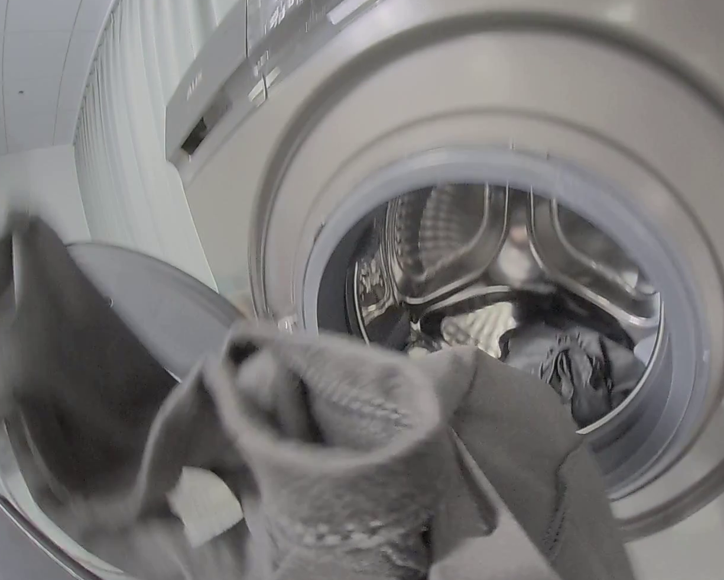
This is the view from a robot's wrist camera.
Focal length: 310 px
(1) What's the depth to the spot at pixel (380,81)?
Solution: That's 16.7 cm.
(2) Where along the depth axis is the spot at pixel (234,192), counting from the camera?
Solution: About 29.2 cm.
(3) depth of the spot at pixel (213,152)
Solution: 29.1 cm or so.
(4) What depth would a depth sensor at the camera report for the spot at pixel (694,247)?
Solution: It's about 10.1 cm away.
(5) Which object has the greater depth, the spot at pixel (234,109) or the spot at pixel (392,139)?
Solution: I'd go with the spot at pixel (234,109).
(6) Find the distance between the spot at pixel (510,268) and the camera.
Solution: Maybe 43.9 cm.
(7) How far is the spot at pixel (380,81) away from the spot at pixel (234,192)?
Solution: It's about 19.0 cm.
